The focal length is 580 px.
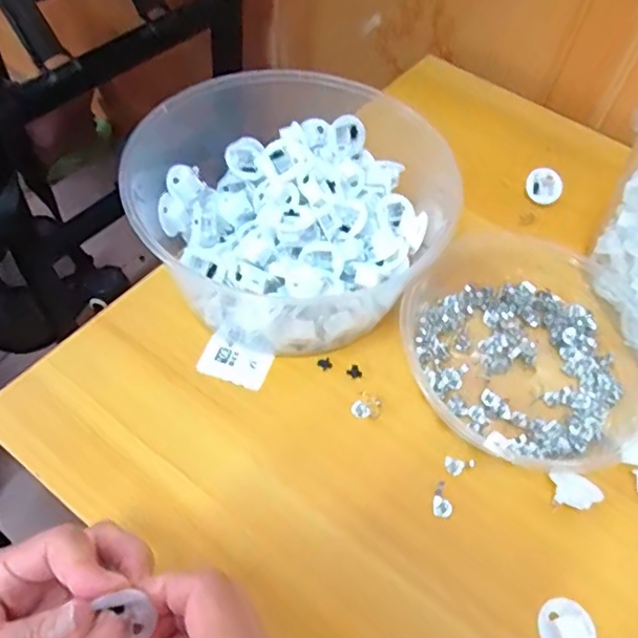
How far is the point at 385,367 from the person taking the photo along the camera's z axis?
0.427m

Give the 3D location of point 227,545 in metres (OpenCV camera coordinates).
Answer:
(-0.056, 0.139, 0.358)

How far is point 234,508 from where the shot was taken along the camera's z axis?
0.365 m

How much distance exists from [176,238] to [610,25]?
47.2 cm

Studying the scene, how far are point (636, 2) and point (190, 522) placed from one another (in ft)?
1.973

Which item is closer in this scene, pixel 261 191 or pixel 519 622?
pixel 519 622

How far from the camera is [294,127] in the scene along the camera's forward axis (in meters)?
0.481

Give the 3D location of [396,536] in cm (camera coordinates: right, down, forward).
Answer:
(4.9, 13.8, 36.8)

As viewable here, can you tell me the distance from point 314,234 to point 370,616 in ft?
0.845

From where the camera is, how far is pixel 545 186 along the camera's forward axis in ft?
1.777

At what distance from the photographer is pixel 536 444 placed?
39.9cm

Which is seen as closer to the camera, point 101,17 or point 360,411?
point 360,411

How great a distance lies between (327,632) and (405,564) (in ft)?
0.202

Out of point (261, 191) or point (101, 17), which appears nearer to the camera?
point (261, 191)

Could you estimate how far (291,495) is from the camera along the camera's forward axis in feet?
1.209

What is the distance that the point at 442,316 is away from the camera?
1.489 ft

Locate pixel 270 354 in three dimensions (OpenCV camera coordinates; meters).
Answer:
(-0.036, 0.026, 0.427)

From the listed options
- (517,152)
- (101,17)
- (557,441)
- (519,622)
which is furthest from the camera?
(101,17)

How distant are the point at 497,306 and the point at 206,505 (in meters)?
0.269

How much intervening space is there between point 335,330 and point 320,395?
4.8 centimetres

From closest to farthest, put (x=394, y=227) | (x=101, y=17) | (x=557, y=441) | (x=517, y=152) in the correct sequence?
(x=557, y=441), (x=394, y=227), (x=517, y=152), (x=101, y=17)

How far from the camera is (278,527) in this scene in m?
0.363

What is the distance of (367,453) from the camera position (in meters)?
0.388
